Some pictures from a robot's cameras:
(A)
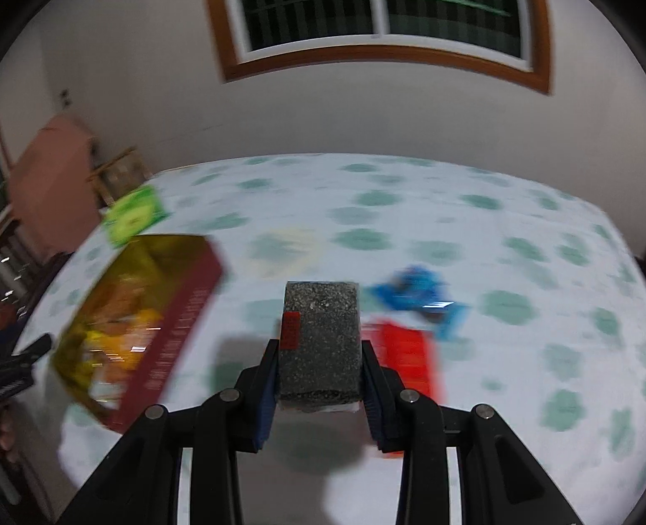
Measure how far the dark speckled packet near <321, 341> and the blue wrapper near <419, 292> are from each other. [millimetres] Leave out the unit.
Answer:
143
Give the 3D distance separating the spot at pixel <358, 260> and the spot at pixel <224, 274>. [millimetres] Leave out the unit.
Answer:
159
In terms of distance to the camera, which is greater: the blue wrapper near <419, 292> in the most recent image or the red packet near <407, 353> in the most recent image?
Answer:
blue wrapper
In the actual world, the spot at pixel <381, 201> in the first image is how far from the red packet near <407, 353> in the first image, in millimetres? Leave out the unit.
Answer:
251
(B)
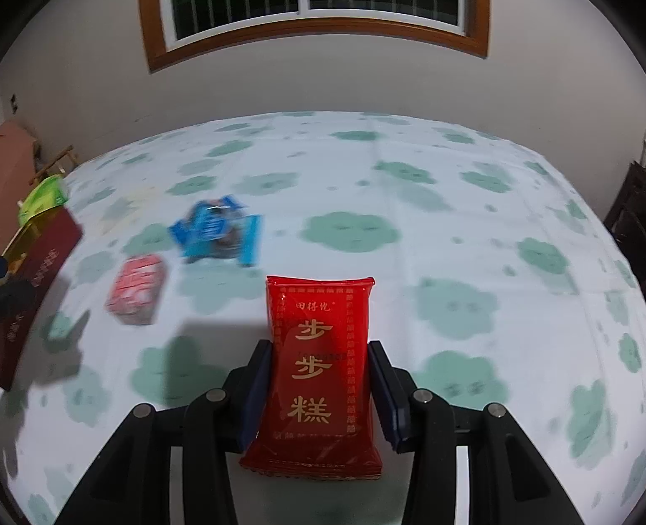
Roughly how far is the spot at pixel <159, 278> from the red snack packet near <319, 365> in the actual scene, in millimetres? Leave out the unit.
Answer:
129
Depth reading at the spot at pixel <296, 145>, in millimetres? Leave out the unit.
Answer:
309
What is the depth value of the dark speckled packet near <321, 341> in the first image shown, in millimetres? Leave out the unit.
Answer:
102
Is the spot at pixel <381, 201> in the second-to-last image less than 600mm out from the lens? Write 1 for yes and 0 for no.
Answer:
1
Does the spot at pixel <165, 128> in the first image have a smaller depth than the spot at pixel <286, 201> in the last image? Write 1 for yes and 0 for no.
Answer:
0
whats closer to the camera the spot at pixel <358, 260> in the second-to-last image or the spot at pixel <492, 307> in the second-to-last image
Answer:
spot at pixel <492, 307> in the second-to-last image
